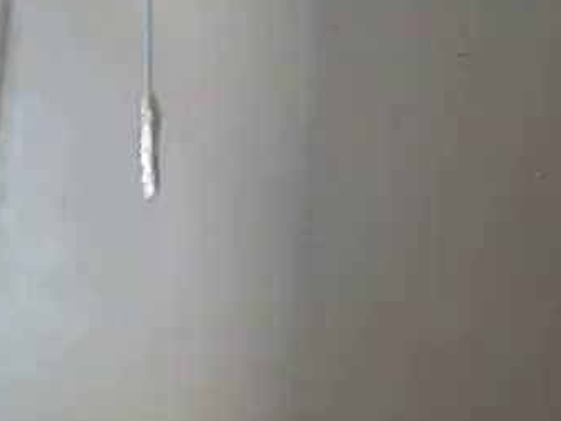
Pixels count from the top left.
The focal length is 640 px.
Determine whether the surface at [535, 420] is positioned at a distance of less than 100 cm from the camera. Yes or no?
yes
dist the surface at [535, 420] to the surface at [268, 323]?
28.7 cm
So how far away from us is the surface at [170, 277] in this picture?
64.7 cm
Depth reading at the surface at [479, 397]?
61.5 cm
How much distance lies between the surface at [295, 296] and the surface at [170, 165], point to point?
17.4 cm
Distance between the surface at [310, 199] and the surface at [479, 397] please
26.1 cm
